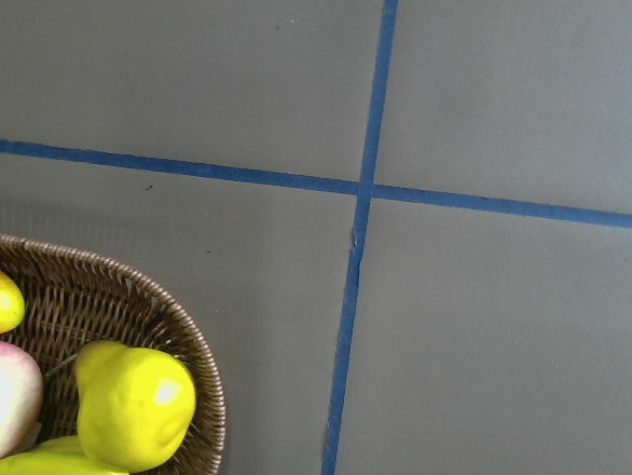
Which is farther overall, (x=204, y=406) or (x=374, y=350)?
(x=374, y=350)

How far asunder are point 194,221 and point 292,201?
0.245 ft

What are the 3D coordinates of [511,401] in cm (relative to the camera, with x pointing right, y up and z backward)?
(14.6, -12.2, -37.6)

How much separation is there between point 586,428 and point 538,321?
89 millimetres

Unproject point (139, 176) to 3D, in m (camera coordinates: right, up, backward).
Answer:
(-0.131, 0.045, -0.369)

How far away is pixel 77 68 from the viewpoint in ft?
1.196

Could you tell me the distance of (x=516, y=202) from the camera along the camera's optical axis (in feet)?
1.205

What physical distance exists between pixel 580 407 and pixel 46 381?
39.6 cm

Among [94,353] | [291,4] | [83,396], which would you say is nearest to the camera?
[83,396]

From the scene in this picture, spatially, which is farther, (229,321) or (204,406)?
(229,321)

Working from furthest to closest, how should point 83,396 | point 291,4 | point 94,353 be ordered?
point 291,4, point 94,353, point 83,396

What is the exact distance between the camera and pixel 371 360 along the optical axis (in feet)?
1.232

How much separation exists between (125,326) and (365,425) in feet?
0.635

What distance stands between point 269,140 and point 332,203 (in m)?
0.066

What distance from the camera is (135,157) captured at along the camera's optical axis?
1.207 feet

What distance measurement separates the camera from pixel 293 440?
0.379 meters

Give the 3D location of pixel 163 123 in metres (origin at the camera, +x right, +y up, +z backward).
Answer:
(-0.113, 0.084, -0.366)

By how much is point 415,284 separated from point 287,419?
14.0 centimetres

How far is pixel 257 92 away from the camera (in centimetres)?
36.4

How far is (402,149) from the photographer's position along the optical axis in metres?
0.365

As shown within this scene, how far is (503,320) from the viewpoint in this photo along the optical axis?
0.372m

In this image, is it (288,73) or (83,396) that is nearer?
(83,396)

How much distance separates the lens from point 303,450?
1.245 feet
